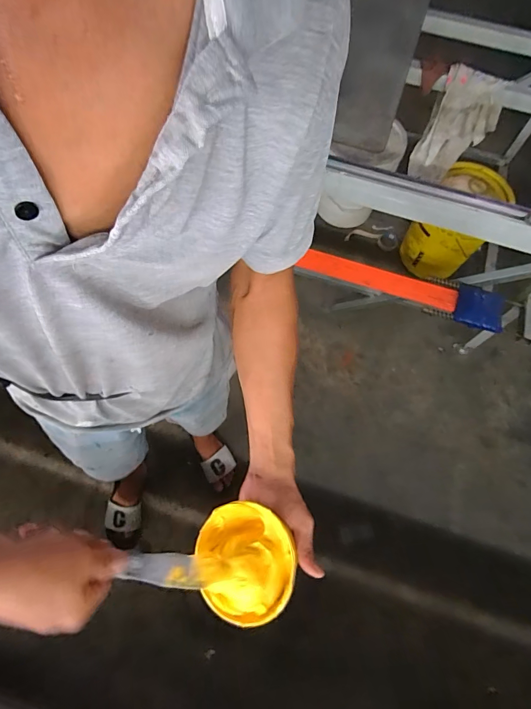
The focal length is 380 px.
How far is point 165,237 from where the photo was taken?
0.844ft

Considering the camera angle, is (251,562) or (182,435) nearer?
(251,562)

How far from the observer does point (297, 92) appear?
9.26 inches

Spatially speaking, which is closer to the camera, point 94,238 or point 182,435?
point 94,238

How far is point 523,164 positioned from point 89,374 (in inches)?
68.27

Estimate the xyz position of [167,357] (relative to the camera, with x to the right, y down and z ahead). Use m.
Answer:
(-0.106, 0.003, 0.415)

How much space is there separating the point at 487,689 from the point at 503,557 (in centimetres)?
36.1

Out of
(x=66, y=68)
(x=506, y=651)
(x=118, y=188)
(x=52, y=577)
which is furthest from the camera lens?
(x=506, y=651)

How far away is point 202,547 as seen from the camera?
0.437 metres

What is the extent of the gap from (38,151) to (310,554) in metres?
0.454

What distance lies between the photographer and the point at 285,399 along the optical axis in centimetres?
48.0

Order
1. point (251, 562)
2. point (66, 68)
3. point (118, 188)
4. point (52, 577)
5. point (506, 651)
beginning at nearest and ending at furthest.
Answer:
1. point (66, 68)
2. point (118, 188)
3. point (52, 577)
4. point (251, 562)
5. point (506, 651)

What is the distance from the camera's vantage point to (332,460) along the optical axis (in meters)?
1.318

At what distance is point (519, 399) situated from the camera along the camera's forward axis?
1.422m

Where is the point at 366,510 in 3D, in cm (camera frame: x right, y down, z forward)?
(33.3, 51.4, 126.6)

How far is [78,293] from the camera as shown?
272mm

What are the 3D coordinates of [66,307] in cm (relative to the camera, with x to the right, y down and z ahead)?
(-14.7, -3.5, 28.2)

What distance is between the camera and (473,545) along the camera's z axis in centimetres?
122.8

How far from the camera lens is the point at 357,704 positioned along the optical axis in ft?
3.604

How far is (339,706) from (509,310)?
1266 mm

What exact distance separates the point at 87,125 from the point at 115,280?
12.6 centimetres

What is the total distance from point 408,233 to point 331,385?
2.202ft

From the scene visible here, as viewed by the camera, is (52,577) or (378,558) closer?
(52,577)
